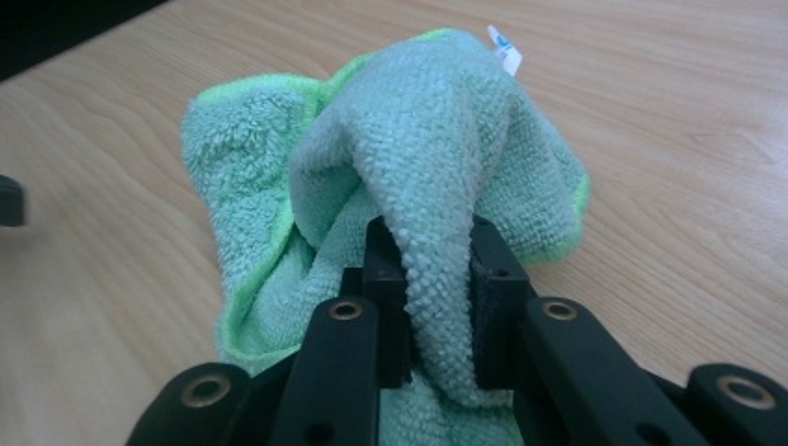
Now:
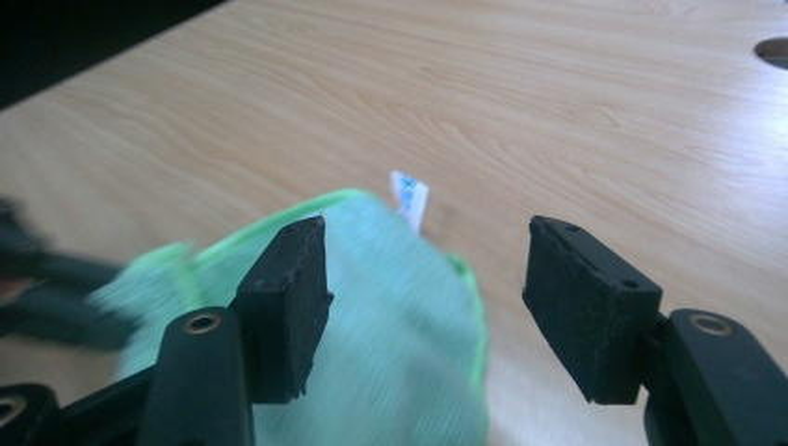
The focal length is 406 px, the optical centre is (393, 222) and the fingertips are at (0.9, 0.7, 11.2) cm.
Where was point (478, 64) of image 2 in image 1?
[549, 56]
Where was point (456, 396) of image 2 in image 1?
out of view
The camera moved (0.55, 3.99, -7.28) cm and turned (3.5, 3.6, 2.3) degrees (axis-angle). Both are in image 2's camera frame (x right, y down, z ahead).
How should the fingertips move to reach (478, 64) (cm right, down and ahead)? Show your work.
Same point in image 1: (549, 56)
Lens distortion: small
With the camera's turn undone = (549, 56) rotated by (-3.5, -3.6, -2.3) degrees = (511, 82)
Parallax in x = 511 − 478 = 33 px
Pixels from centre = 511 − 393 = 118 px
Depth = (focal length × move right − pixels from centre × move ahead) / parallax = (406 × 0.55 − 118 × (-7.28)) / 33 = (223.3 − (-859.04)) / 33 = 1082.34 / 33 = 32.8 cm
Right of the camera ≈ 6.9 cm
Down from the camera ≈ -12.9 cm
Offset = (right, down, depth) − fingertips = (6.9, -12.9, 32.8) − (0.9, 0.7, 11.2) = (6.0, -13.6, 21.6) cm
Between the fingers? no
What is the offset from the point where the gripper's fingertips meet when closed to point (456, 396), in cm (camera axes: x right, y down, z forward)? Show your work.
Same point in image 1: out of view, so can't triangulate
Estimated depth ≈ 14.7 cm
Right of the camera = (x − centre x) × depth / focal length = (456 − 393) × 14.7 / 406 = 2.3 cm
Down from the camera = (y − centre y) × depth / focal length = (396 − 222) × 14.7 / 406 = 6.3 cm
Offset = (right, down, depth) − fingertips = (2.3, 6.3, 14.7) − (0.9, 0.7, 11.2) = (1.4, 5.6, 3.5) cm
Between the fingers? no
